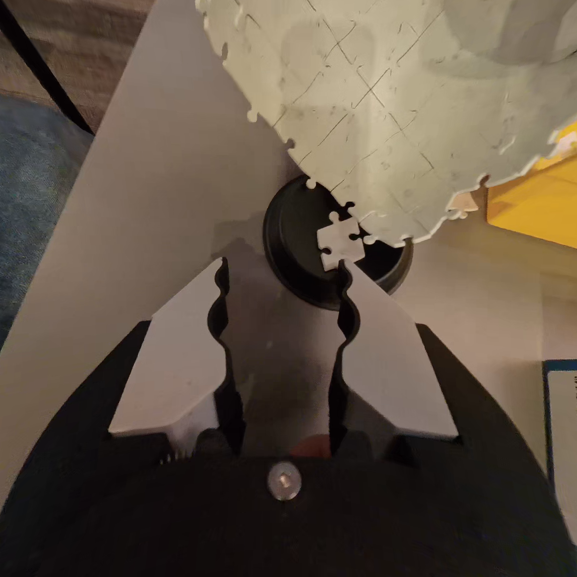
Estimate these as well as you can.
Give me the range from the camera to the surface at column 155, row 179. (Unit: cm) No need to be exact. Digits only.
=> 17
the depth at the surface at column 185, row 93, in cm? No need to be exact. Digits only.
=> 19
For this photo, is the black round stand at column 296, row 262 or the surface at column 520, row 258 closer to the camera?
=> black round stand at column 296, row 262
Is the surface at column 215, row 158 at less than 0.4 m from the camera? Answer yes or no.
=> yes
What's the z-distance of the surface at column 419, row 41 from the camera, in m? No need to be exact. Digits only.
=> 0.13
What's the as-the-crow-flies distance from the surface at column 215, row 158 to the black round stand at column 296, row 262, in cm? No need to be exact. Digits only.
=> 9
